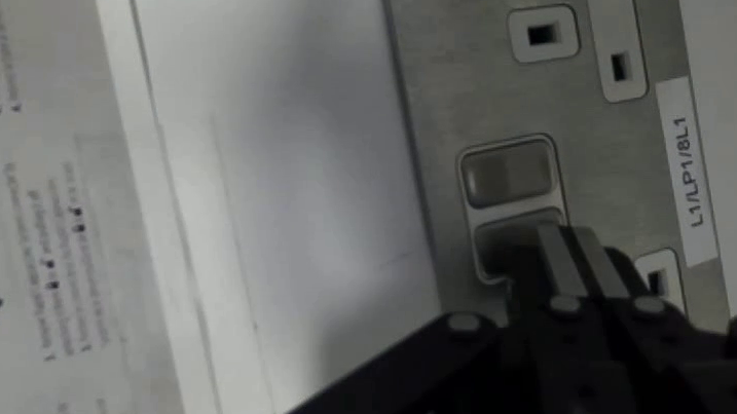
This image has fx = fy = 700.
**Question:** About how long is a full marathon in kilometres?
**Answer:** A full marathon is about 42.2 kilometres long.

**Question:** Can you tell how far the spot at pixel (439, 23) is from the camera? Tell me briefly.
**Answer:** 16.3 centimeters.

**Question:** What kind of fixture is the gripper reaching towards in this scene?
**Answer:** It is reaching towards a grey metal electrical socket plate with switches.

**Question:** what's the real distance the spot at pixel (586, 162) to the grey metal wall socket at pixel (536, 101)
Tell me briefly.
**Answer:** ~2.1 centimeters

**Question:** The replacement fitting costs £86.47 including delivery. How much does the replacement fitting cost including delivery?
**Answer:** The replacement fitting costs £86.47.

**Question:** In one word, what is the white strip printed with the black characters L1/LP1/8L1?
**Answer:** Label

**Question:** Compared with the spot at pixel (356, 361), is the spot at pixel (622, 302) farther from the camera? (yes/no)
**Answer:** No.

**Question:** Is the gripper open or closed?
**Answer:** The gripper is closed.

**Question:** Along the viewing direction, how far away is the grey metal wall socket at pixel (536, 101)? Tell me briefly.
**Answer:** 17.1 centimeters or so.

